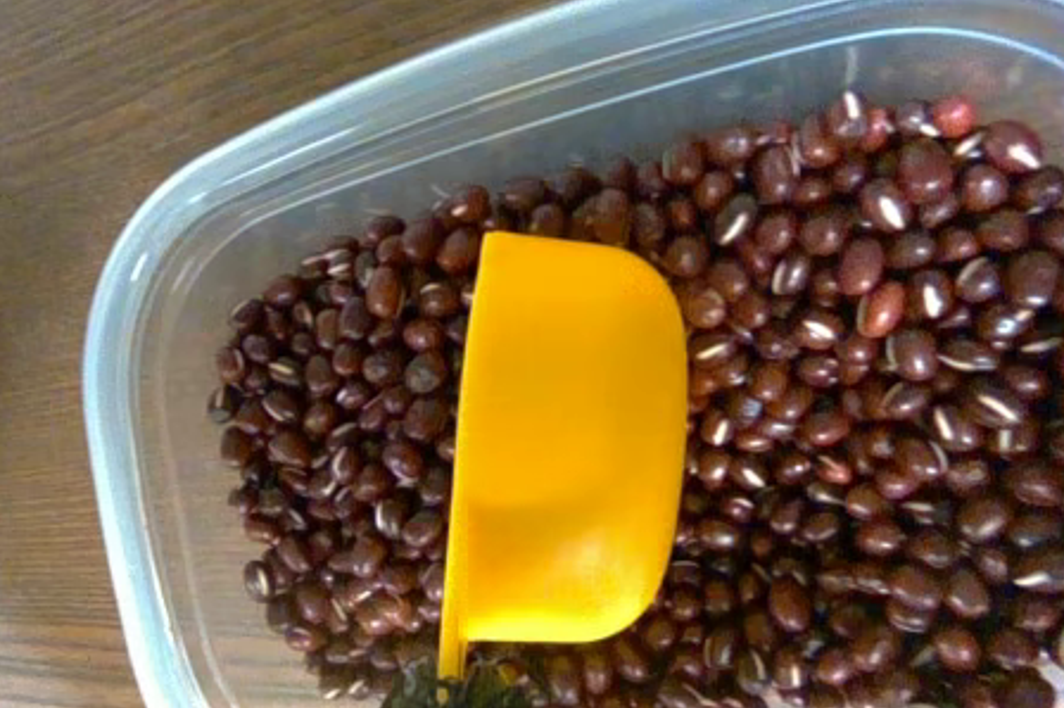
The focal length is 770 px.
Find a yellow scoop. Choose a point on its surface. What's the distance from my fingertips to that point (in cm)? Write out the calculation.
Where the fingertips would meet: pixel (459, 700), depth: about 9.5 cm
Yellow scoop: pixel (575, 393), depth: about 9.8 cm
Ahead = object depth - fingertip depth = 9.8 - 9.5 = 0.3 cm
Right of the fingertips: about 1.5 cm
Down from the fingertips: about -3.8 cm
Straight-line distance = sqrt(ahead^2 + right^2 + down^2) = sqrt(0.3^2 + 1.5^2 + (-3.8)^2) = 4.1 cm
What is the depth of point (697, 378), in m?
0.120
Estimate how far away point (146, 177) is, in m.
0.215
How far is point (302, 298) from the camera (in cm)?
14.3
